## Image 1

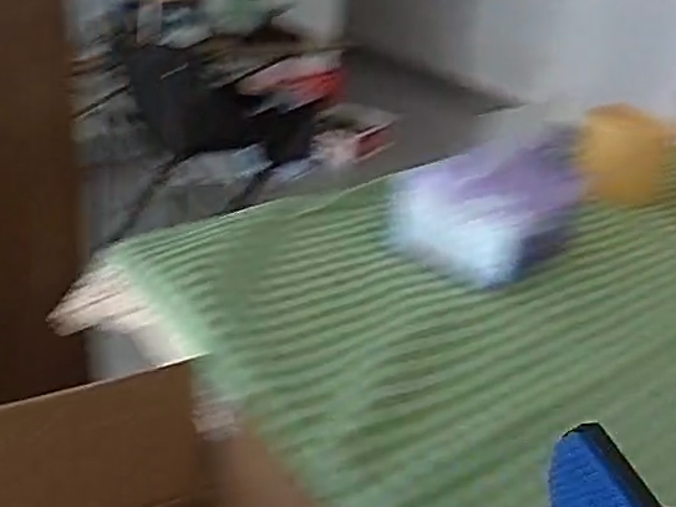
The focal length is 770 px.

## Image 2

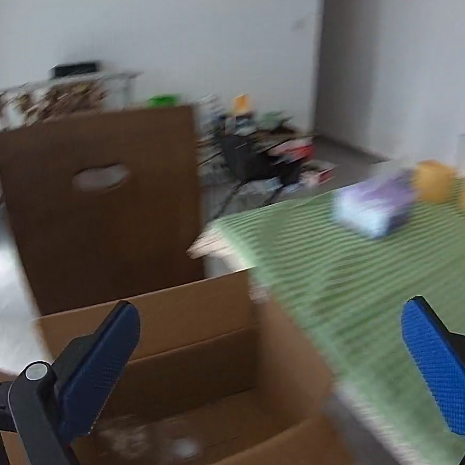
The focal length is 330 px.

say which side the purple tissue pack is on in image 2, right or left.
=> Right
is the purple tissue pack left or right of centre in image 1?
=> Right
